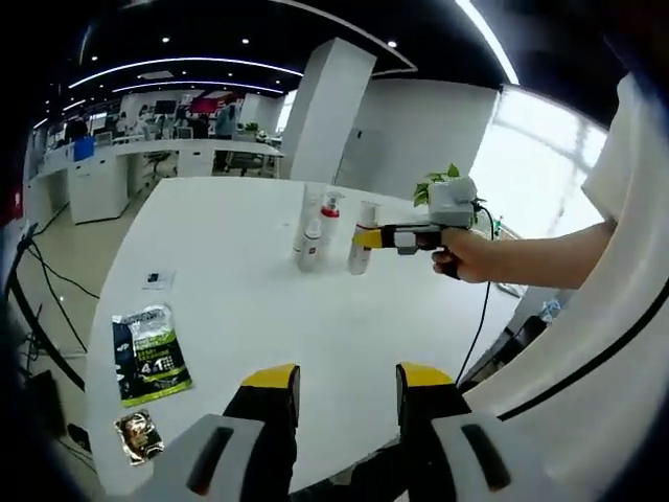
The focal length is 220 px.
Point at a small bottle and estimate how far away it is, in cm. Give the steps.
Location: (312, 230)
Edge pixels: (303, 271), (317, 217)
Span in the image = √((317 - 303)² + (271 - 217)²) = 56 px
True span ≈ 12.0 cm
Depth = focal length × true span / span in the image = 220 × 12.0 / 56 = 47.1 cm
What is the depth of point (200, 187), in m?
0.712
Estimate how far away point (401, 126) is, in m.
2.732
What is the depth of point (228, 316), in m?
0.304
